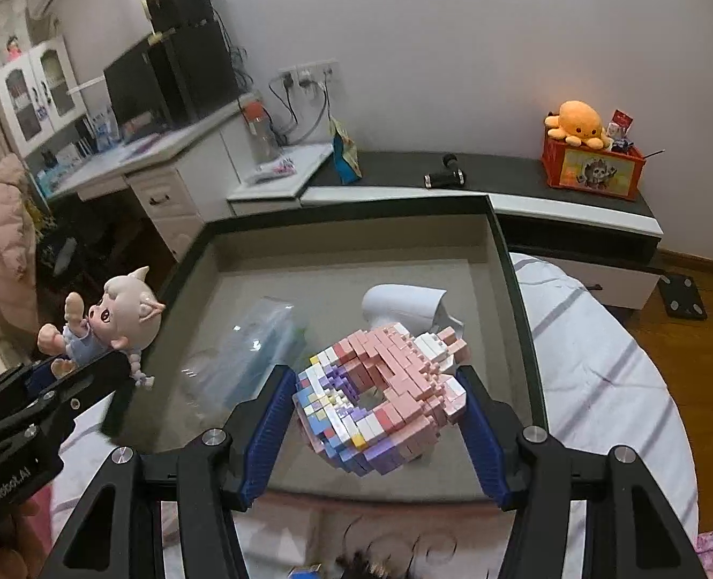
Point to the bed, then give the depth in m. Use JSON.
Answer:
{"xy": [592, 352], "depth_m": 0.195}

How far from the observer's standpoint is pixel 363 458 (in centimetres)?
9.2

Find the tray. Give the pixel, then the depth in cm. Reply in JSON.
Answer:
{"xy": [507, 266], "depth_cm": 20.6}

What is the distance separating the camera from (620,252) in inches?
30.25

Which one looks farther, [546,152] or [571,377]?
[546,152]

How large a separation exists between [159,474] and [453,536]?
160 mm

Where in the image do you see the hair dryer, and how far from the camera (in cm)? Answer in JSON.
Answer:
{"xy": [405, 301], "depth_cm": 18.0}

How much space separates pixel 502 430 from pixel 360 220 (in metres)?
0.241

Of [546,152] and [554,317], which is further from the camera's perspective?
[546,152]

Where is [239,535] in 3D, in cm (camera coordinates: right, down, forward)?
(-7.1, 14.4, 14.6)

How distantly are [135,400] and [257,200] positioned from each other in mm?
973

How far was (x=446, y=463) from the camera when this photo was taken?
0.173 metres

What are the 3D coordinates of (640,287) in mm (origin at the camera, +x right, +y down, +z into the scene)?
(940, -8, 792)

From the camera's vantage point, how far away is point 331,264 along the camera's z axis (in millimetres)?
312

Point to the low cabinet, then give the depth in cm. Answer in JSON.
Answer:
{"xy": [582, 207], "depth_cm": 78.4}

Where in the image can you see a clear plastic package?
[260, 346]

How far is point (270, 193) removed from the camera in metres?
1.057

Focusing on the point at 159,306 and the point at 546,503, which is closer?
the point at 546,503

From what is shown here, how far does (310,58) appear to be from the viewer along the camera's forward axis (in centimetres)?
99.7

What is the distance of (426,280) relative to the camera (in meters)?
0.277

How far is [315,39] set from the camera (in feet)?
3.061
